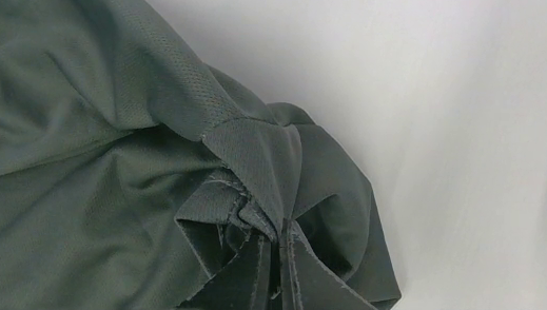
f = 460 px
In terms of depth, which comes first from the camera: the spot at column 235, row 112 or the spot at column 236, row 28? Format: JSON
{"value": "spot at column 235, row 112"}
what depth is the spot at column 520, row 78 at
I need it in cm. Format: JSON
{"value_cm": 23}
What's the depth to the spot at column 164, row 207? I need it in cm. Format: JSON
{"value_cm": 21}
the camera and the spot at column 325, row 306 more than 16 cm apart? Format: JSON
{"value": false}
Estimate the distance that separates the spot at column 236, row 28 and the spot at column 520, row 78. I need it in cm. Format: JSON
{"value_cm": 15}
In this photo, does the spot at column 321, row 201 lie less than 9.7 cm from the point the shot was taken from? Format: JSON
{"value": false}
